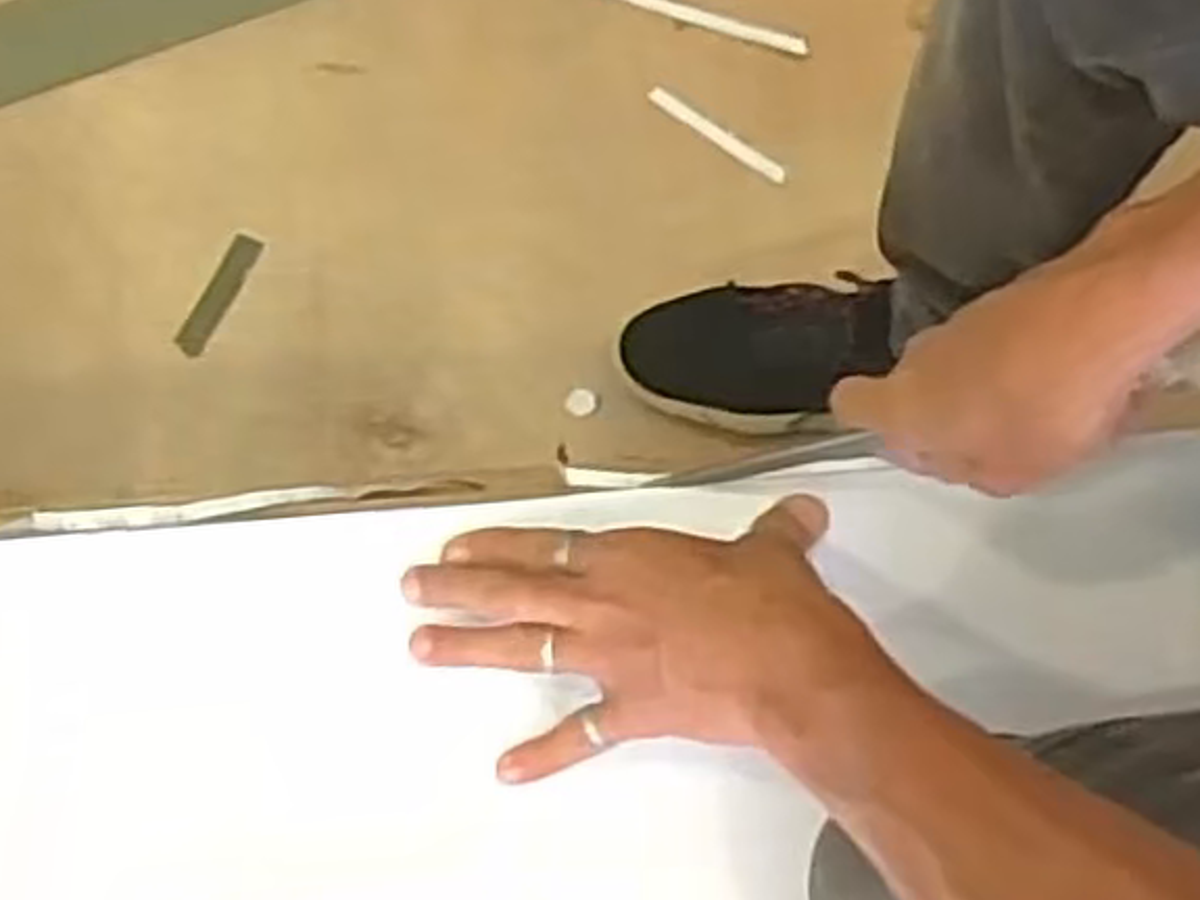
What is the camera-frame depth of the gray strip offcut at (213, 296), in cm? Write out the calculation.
Opposite edges: (254, 236), (183, 355)
Actual size across the view ~ 10.3 cm
Apparent size = sqrt((254 - 183)**2 + (355 - 236)**2) = 139 px
Focal length ~ 1390 px
Distance = focal length * actual size / apparent size = 1390 * 10.3 / 139 = 103.0 cm
